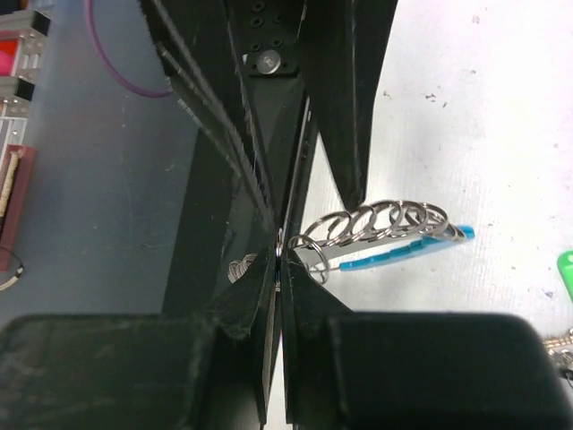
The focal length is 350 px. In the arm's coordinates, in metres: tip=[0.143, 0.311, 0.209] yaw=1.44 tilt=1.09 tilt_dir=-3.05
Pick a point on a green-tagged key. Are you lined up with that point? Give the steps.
Green-tagged key: pixel (566, 259)
Going straight down, the gripper lands at: (363, 269)
Offset right in the picture ≈ 0.161 m
Offset up in the picture ≈ 0.006 m
Picture right, in the arm's axes = (cos(yaw), sin(yaw)) = (cos(1.44), sin(1.44)) = (0.130, 0.991)
Picture up, in the arm's axes = (-sin(yaw), cos(yaw)) = (-0.991, 0.130)
Move = offset right × picture right + offset up × picture up = 0.161 × (0.130, 0.991) + 0.006 × (-0.991, 0.130) = (0.015, 0.160) m
Target = tip + move = (0.143, 0.311) + (0.015, 0.160) = (0.158, 0.471) m
Length of the move = √(0.015² + 0.160²) = 0.161 m
Lined up (within 0.02 m)? 0.161 ≥ 0.02, so no
